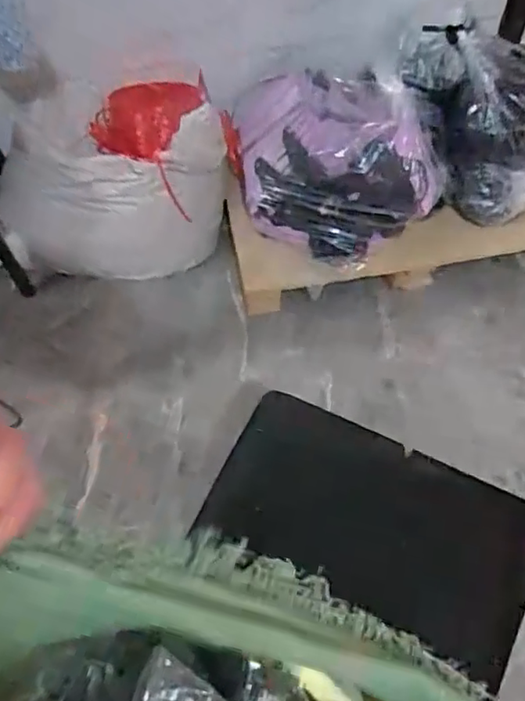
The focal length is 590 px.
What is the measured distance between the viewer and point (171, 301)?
5.376ft

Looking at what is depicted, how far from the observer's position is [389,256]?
1520 millimetres

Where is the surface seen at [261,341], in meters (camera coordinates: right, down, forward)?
(-0.003, -0.026, 1.596)

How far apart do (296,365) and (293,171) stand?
49.6 cm

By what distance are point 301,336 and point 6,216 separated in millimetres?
899

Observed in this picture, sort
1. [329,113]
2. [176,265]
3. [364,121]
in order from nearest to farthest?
[364,121], [329,113], [176,265]

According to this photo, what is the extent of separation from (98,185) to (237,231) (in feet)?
1.24

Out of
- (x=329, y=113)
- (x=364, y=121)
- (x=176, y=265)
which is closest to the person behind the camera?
(x=364, y=121)

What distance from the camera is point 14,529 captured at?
368mm

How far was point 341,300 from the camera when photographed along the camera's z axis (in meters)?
1.56

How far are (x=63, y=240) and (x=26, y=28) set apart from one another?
570 mm

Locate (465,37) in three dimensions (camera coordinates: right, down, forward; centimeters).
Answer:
(45.8, -70.5, 132.3)

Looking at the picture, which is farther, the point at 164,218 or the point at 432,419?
the point at 164,218

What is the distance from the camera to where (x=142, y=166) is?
1.45 m

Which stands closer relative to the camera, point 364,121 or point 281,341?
point 364,121

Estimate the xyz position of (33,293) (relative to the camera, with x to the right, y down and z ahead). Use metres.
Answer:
(-0.638, -0.159, 1.621)

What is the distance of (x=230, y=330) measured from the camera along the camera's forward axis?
63.41 inches

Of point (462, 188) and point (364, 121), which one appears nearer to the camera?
point (364, 121)

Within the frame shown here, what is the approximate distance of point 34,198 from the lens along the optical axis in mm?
1567

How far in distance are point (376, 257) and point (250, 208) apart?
0.35m

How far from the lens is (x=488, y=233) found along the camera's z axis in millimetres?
1551

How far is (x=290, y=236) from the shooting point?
60.44 inches

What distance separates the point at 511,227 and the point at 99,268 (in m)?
1.11
